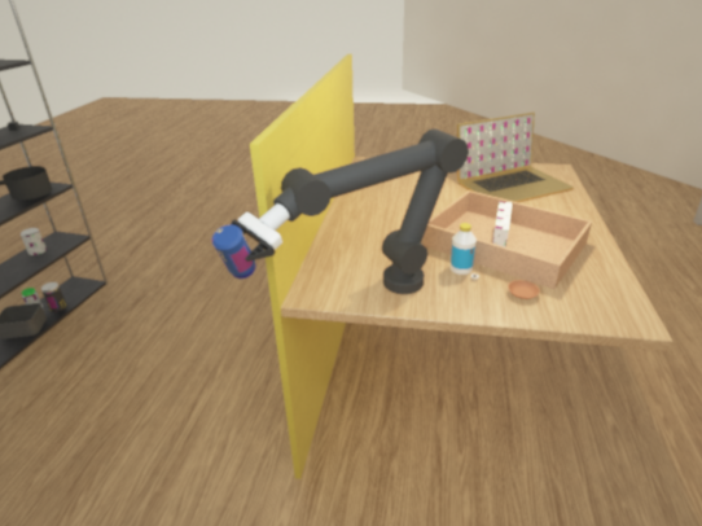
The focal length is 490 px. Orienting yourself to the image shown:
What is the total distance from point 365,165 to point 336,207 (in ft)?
2.085

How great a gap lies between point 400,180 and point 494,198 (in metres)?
0.446

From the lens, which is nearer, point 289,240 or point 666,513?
point 289,240

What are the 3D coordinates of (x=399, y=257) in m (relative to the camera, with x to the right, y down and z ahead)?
(0.121, -0.015, 1.226)

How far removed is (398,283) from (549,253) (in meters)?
0.499

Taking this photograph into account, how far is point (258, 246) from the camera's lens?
3.355 feet

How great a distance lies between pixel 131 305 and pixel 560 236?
1991 millimetres

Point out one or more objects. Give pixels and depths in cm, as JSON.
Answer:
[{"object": "box", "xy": [503, 224], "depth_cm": 140.3}, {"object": "bowl", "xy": [523, 289], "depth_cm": 128.4}, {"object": "bottle", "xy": [463, 250], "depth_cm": 132.0}, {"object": "laptop", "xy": [504, 160], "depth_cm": 193.3}]

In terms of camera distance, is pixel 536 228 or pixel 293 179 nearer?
pixel 293 179

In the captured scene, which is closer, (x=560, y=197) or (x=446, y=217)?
(x=446, y=217)

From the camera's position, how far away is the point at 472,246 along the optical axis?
1.318 metres

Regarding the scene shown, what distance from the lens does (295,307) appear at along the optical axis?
49.25 inches

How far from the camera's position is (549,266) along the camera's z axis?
1.266 metres

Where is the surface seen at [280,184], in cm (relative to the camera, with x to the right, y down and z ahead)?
(-17.0, -18.9, 117.5)

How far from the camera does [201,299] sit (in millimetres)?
2462

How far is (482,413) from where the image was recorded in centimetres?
181.2

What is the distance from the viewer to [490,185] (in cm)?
183.9

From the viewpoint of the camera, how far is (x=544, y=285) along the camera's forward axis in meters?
1.301
